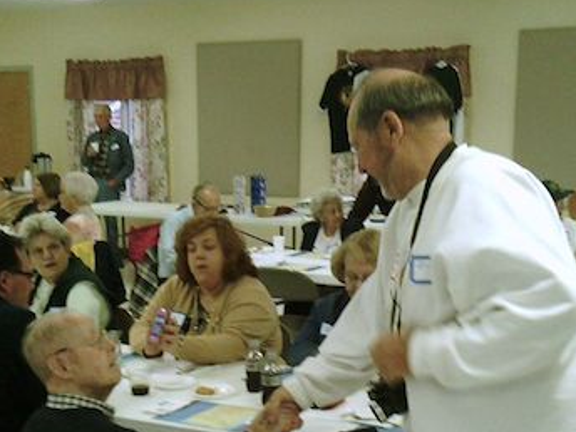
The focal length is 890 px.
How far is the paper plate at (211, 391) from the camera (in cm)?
272.1
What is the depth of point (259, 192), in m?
7.70
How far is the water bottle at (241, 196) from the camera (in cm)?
771.9
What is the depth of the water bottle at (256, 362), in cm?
277.1
